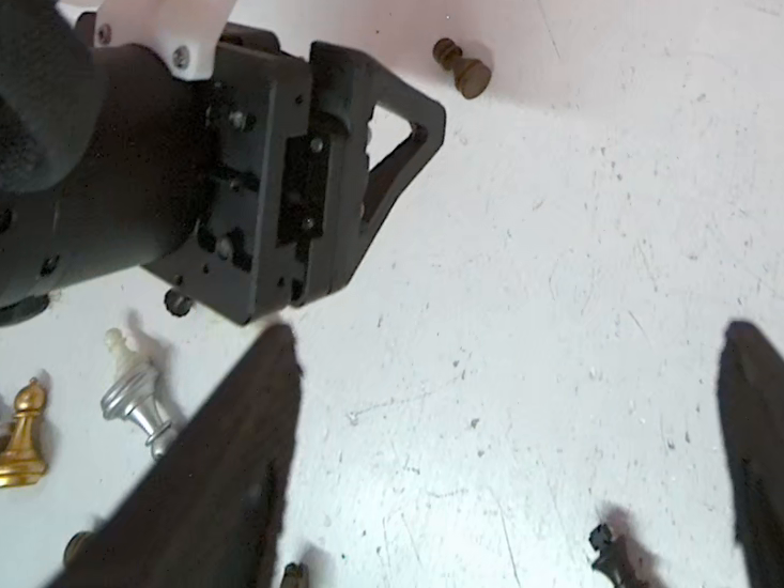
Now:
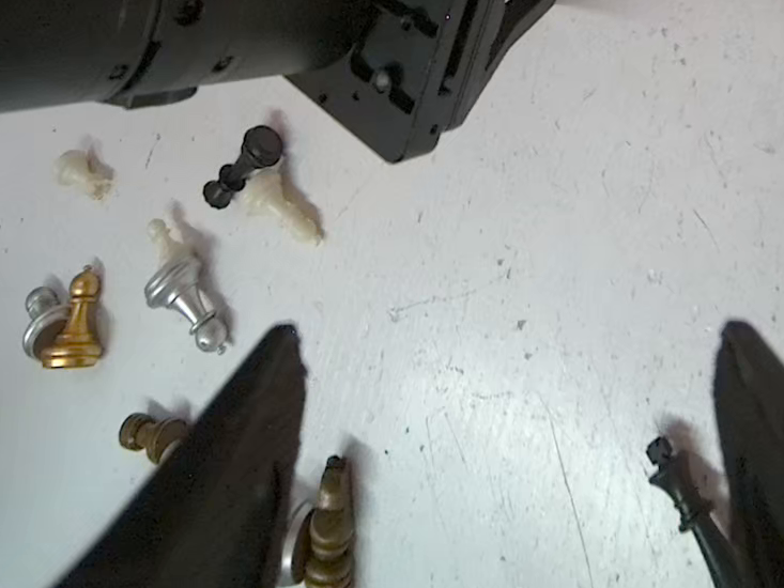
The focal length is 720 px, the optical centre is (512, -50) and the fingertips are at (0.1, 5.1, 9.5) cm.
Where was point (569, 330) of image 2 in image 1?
[519, 427]
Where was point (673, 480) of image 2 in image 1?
[613, 564]
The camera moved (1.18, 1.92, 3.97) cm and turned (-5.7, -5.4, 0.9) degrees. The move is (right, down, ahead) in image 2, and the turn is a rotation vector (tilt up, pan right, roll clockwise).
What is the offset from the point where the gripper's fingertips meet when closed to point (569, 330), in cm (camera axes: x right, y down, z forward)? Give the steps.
Same point in image 1: (519, 427)
Lens distortion: small
Corrected for the turn = (519, 427) rotated by (5.7, 5.4, -0.9) degrees = (591, 332)
Shift in x = 591 - 569 = 22 px
Pixels from centre = 591 - 512 = 79 px
Depth = (focal length * move right - pixels from centre * move ahead) / shift = (720 * 1.18 - 79 * 3.97) / 22 = (849.6 - 313.63) / 22 = 535.97 / 22 = 24.4 cm
Right of the camera ~ 1.9 cm
Down from the camera ~ 12.1 cm
Offset = (right, down, depth) - fingertips = (1.9, 12.1, 24.4) - (0.1, 5.1, 9.5) = (1.8, 7.0, 14.9) cm
Between the fingers? no
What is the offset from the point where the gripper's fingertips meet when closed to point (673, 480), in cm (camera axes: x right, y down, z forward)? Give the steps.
Same point in image 1: (613, 564)
Lens distortion: small, but non-square pixels can throw off triangulation
Depth ~ 21.6 cm
Right of the camera ~ 4.9 cm
Down from the camera ~ 14.9 cm
Offset = (right, down, depth) - fingertips = (4.9, 14.9, 21.6) - (0.1, 5.1, 9.5) = (4.8, 9.8, 12.1) cm
Between the fingers? no
